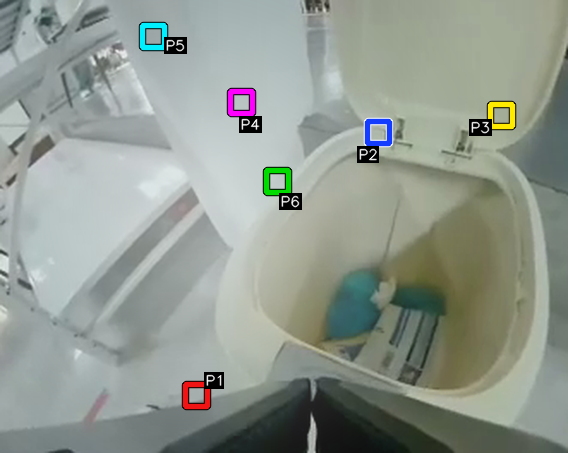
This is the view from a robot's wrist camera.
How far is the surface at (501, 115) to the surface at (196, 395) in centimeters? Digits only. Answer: 68.2
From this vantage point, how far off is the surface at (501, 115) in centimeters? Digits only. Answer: 19.0
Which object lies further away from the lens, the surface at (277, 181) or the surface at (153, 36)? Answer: surface at (277, 181)
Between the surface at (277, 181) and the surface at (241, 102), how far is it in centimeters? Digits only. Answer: 18.7
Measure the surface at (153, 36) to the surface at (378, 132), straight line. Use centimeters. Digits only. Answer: 35.7
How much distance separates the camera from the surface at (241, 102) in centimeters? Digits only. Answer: 40.9
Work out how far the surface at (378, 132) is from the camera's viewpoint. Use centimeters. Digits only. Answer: 25.6
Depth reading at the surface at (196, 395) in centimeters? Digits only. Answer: 48.0
